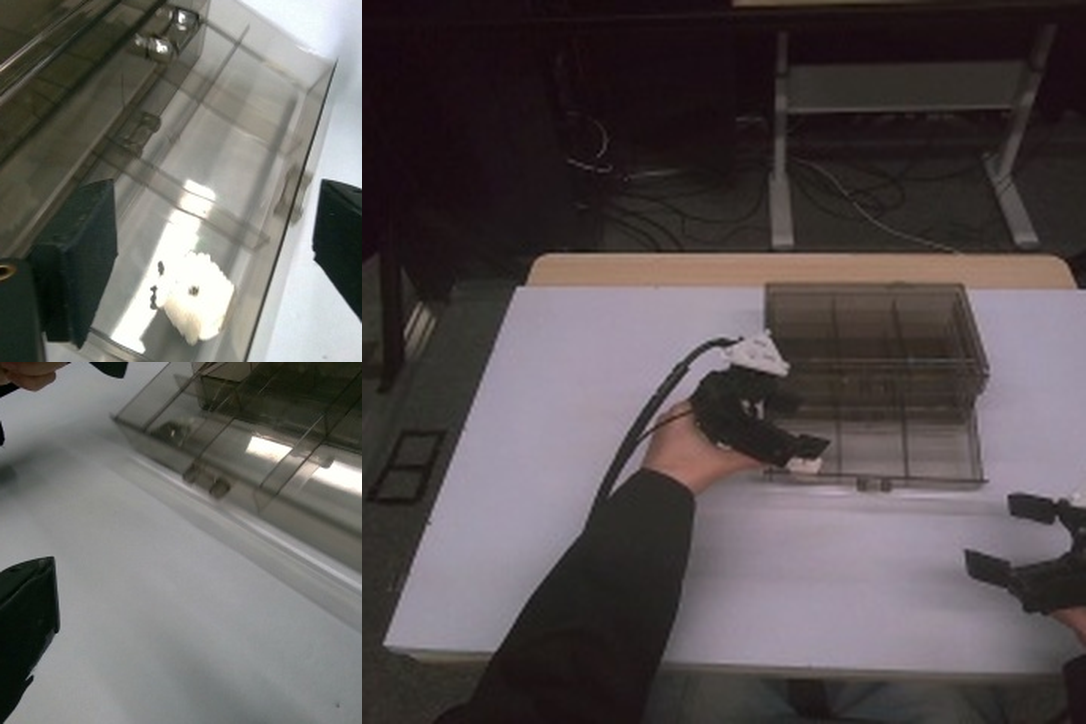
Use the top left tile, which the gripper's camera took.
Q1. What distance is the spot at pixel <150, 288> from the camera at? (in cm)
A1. Approximately 17.4 cm.

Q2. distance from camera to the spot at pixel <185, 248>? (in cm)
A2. Roughly 18.7 cm.

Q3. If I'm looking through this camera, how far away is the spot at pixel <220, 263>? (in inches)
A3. The depth is 7.3 in.

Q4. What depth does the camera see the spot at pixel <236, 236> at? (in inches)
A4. It's 7.7 in away.

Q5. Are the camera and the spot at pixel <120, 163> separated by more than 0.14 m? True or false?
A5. True.

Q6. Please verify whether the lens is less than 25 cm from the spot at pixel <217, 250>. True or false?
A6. True.

